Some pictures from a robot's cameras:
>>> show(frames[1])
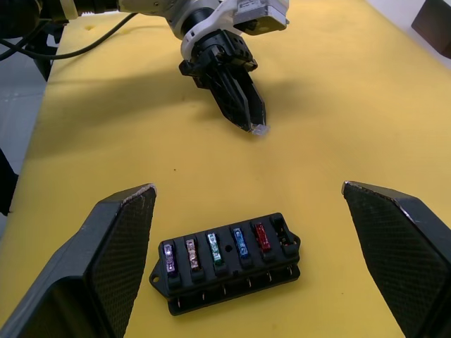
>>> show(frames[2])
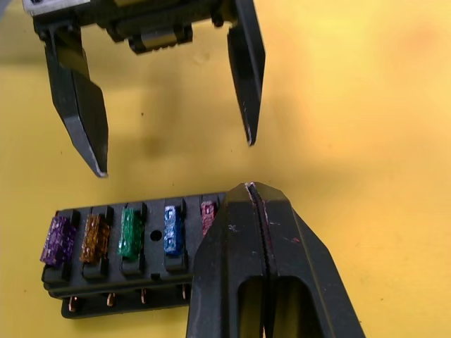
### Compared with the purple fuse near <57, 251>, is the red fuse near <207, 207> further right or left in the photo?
right

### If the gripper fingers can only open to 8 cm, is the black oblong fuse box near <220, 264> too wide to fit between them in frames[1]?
No.

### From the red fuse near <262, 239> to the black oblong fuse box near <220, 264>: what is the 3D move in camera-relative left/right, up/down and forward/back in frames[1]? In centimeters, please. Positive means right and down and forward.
(-3.0, 1.5, -0.8)

